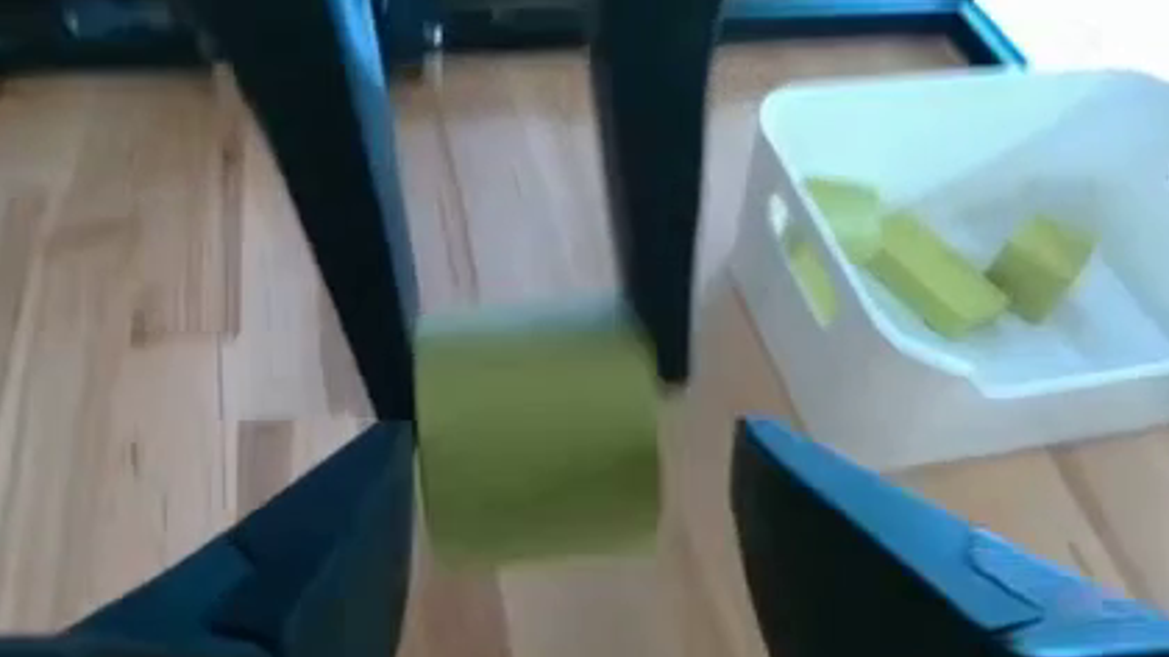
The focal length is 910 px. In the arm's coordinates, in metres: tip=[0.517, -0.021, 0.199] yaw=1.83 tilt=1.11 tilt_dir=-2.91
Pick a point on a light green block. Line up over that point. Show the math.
Light green block: at (919, 268)
Going straight down, the gripper lands at: (582, 454)
Error right in the image ≈ 0.182 m
Error up in the image ≈ 0.215 m
Image right, in the arm's axes = (cos(yaw), sin(yaw)) = (cos(1.83), sin(1.83)) = (-0.256, 0.967)
Image up, in the arm's axes = (-sin(yaw), cos(yaw)) = (-0.967, -0.256)
Move = error right × image right + error up × image up = 0.182 × (-0.256, 0.967) + 0.215 × (-0.967, -0.256) = (-0.254, 0.121) m
Target = tip + move = (0.517, -0.021) + (-0.254, 0.121) = (0.263, 0.100) m
Distance to move = √((-0.254)² + 0.121²) = 0.281 m
Lined up already (within 0.02 m)? 0.281 ≥ 0.02, so no
